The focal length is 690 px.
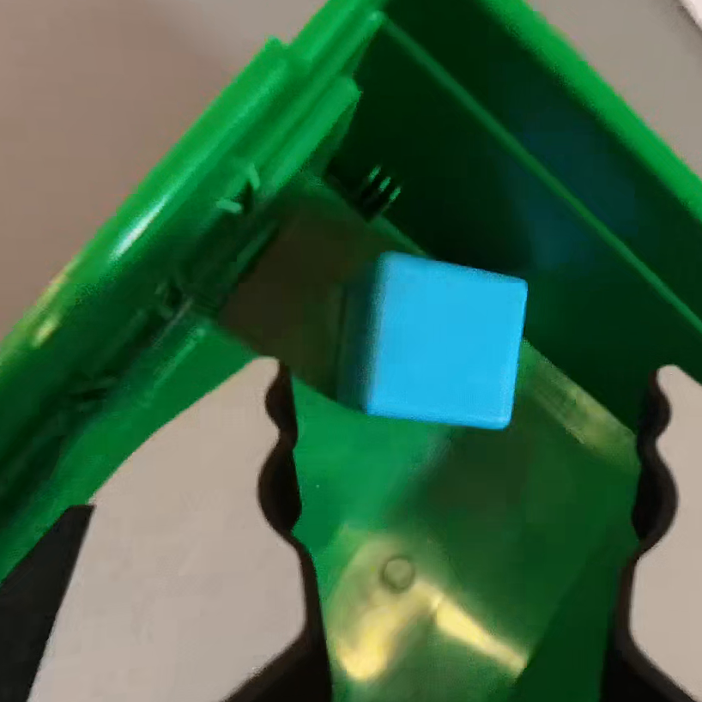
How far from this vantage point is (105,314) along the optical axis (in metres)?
0.123

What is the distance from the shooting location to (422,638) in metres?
0.219

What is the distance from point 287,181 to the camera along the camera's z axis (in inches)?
6.56

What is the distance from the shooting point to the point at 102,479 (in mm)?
203

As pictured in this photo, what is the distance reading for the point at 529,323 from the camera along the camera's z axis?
8.49 inches

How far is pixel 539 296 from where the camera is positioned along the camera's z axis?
0.644 feet

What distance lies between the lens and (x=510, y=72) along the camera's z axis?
0.130 m
